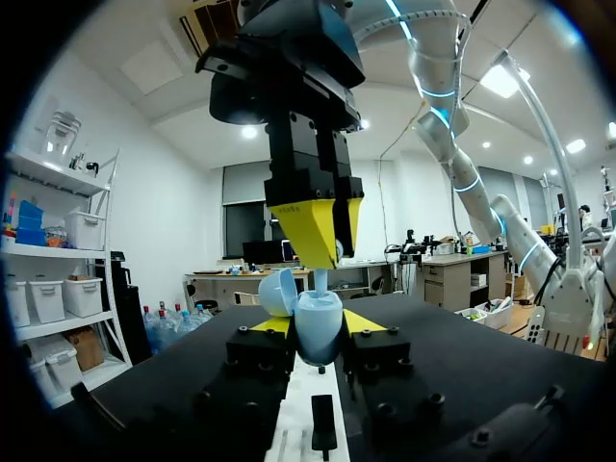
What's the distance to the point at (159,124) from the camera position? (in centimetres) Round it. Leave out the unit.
159
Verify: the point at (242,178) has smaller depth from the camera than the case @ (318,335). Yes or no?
No
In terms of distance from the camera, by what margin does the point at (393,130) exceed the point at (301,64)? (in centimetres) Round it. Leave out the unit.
232
